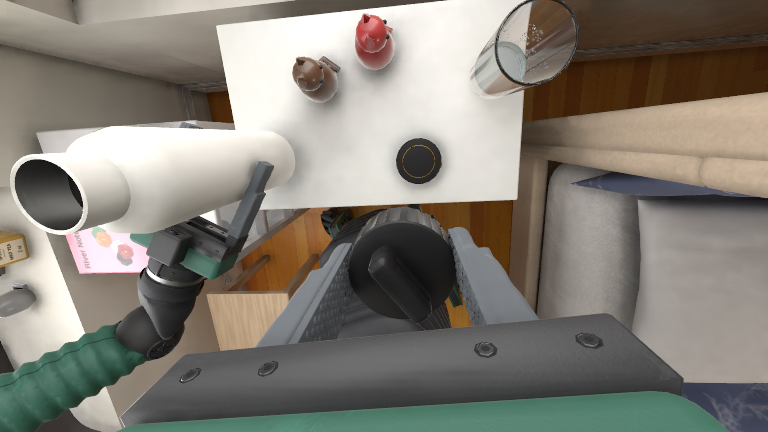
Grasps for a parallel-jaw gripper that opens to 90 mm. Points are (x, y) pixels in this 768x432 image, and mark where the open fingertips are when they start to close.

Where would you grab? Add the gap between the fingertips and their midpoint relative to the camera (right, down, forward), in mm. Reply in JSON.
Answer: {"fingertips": [[393, 170], [444, 151]], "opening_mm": 90, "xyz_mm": [58, -92, 482]}

